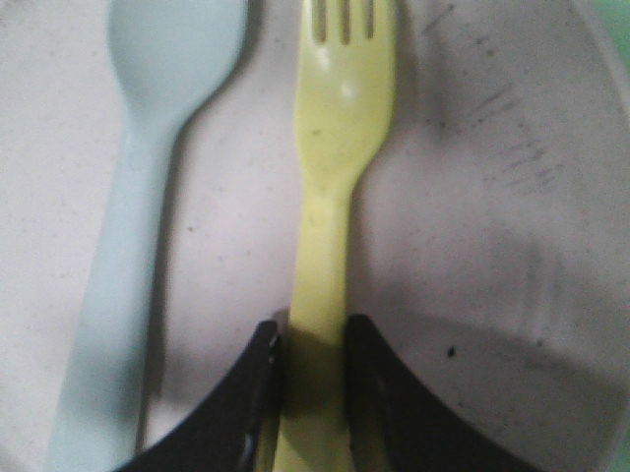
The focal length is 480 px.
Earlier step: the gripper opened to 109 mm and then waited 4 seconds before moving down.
Q1. From this vantage point, how far off is pixel (x=519, y=381)?
A1. 12.6 centimetres

Q2. What's the depth to the yellow fork located at (x=340, y=147)?
A2. 11.4 centimetres

Q3. Say how far the yellow fork located at (x=340, y=147) is from the light blue spoon located at (x=149, y=177).
A3. 4.6 centimetres

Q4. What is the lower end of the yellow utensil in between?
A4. It is between the two dark fingers of the gripper.

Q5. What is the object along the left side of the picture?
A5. It is a light blue spoon.

Q6. Check whether the distance from the camera to the light blue spoon located at (x=149, y=177) exceeds 25 centimetres. True or false?
A6. false

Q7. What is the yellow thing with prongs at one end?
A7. A fork

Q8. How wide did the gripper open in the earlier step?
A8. 109 mm

